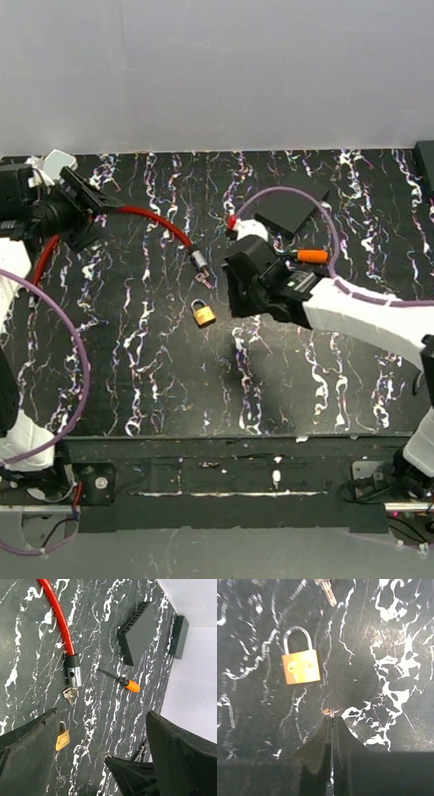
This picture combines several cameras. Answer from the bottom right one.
<question>Determine whether the padlock near (300, 666) is narrower than 0.08 meters. Reply YES or NO.</question>
<answer>YES</answer>
<question>I want to know how far the padlock near (300, 666) is from the key near (323, 579). (Unit: meters) Digits only.</question>
<answer>0.089</answer>
<question>how long is the padlock near (300, 666) actually, not in the image
(Unit: meters) Digits only.</question>
<answer>0.060</answer>
